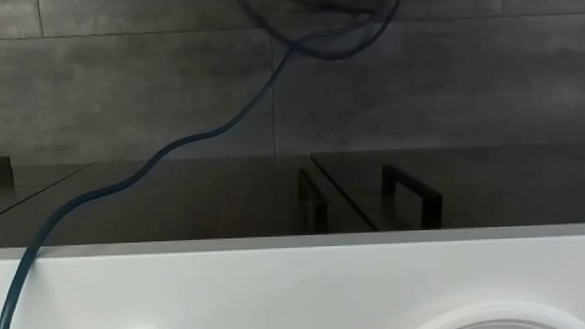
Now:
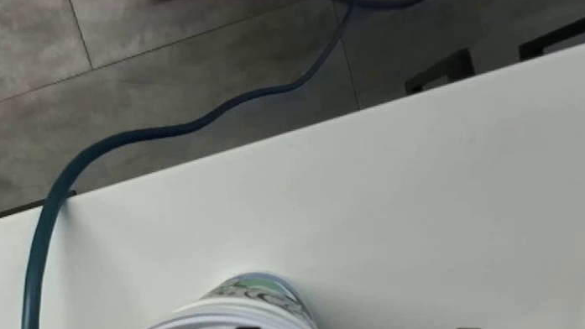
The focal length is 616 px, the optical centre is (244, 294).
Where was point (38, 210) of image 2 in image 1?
[14, 263]
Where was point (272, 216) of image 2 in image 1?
[173, 299]
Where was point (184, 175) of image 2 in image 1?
[120, 262]
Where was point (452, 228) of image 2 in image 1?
out of view
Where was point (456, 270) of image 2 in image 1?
out of view
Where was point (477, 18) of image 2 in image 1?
[384, 85]
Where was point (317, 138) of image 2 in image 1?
[210, 260]
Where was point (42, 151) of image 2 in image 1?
out of view
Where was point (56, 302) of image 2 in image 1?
[15, 323]
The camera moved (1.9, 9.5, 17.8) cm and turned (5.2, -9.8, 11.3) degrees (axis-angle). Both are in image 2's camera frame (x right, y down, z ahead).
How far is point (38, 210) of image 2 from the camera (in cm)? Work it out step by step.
Same point in image 1: (14, 263)
Lens distortion: small
Without the rotation = (14, 263) rotated by (-5.2, 9.8, -11.3) degrees = (131, 352)
Shift in y = 352 - 210 = 142 px
Pixels from centre = 352 - 294 = 58 px
Depth = (focal length × move down - pixels from centre × move ahead) / shift = (616 × 9.5 - 58 × 17.8) / 142 = (5852 - 1032.4) / 142 = 4819.6 / 142 = 33.9 cm
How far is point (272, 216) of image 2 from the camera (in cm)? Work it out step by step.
Same point in image 1: (173, 299)
Lens distortion: small
Without the rotation = (173, 299) rotated by (-5.2, 9.8, -11.3) degrees = (286, 358)
Shift in y = 358 - 216 = 142 px
Pixels from centre = 358 - 294 = 64 px
Depth = (focal length × move down - pixels from centre × move ahead) / shift = (616 × 9.5 - 64 × 17.8) / 142 = (5852 - 1139.2) / 142 = 4712.8 / 142 = 33.2 cm
